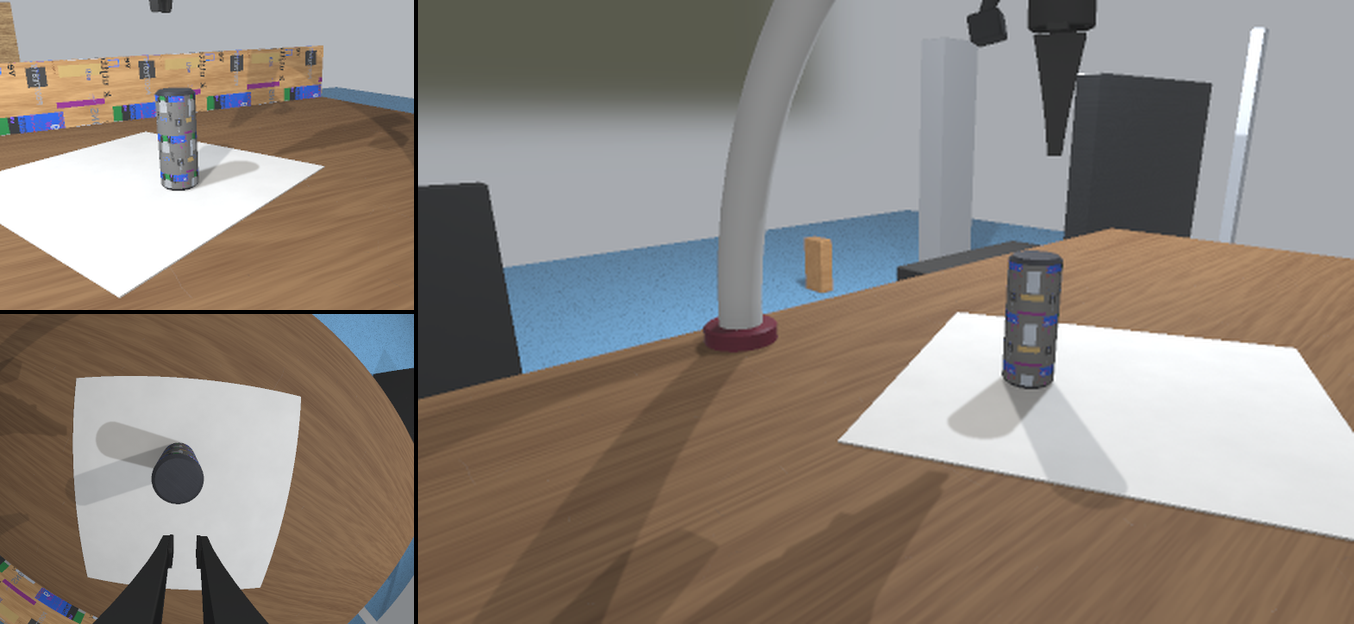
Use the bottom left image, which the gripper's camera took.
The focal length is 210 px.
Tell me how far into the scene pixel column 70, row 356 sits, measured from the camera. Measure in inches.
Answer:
That's 10.5 in.
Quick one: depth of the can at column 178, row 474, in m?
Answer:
It's 0.198 m away.
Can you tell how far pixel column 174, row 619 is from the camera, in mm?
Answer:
Roughly 416 mm from the viewpoint.
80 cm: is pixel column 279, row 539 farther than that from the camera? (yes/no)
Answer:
no
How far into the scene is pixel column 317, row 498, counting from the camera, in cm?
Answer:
38.5 cm.
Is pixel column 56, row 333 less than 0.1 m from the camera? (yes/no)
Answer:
no
